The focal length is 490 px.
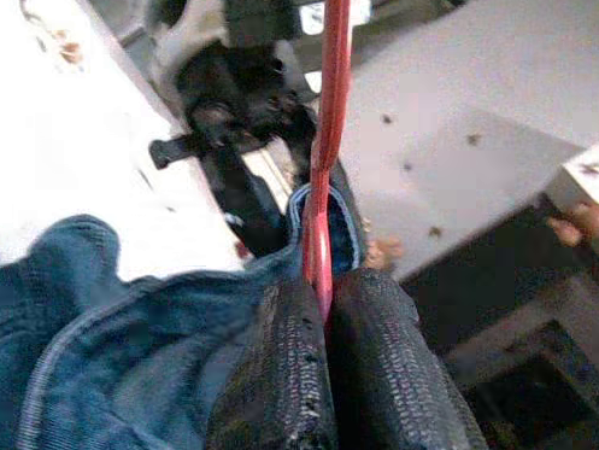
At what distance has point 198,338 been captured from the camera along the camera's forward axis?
0.202 meters

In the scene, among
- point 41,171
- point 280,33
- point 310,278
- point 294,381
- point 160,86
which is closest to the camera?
point 294,381

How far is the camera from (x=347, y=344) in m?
0.070

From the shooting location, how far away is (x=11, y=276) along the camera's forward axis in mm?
223

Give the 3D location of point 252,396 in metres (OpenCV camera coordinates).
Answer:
(-0.006, 0.022, 0.061)

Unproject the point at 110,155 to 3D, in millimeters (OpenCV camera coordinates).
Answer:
(-229, -84, 583)

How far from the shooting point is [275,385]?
6.0 centimetres

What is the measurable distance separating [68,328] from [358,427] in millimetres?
165

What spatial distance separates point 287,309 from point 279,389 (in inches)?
0.58

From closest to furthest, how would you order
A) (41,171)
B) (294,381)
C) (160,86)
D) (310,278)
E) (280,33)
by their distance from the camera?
(294,381)
(310,278)
(280,33)
(160,86)
(41,171)

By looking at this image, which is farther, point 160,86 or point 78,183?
point 78,183

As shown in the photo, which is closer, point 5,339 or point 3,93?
point 5,339

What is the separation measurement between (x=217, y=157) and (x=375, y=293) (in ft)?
0.523

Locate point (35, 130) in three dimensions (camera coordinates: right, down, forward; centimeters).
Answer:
(-22.8, -8.1, 41.4)

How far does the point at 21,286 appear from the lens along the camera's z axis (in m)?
0.218

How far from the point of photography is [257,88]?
224mm

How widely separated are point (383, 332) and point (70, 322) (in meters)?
0.168

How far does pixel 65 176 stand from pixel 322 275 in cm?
38.9

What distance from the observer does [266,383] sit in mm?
61

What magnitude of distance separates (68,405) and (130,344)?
35mm

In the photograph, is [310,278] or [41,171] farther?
[41,171]

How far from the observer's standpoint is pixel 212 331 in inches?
7.97

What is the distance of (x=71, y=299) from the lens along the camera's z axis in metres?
0.209
